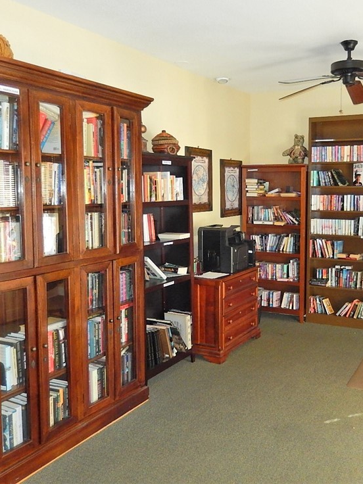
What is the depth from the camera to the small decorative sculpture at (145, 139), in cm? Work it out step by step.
Opposite edges: (142, 123), (144, 152)
True size parallel to the image plane ≈ 22.4 cm
Apparent size = √((144 - 142)² + (152 - 123)²) = 29 px
Focal length ≈ 490 px
Distance from the camera = focal length × true size / apparent size = 490 × 22.4 / 29 = 378.5 cm
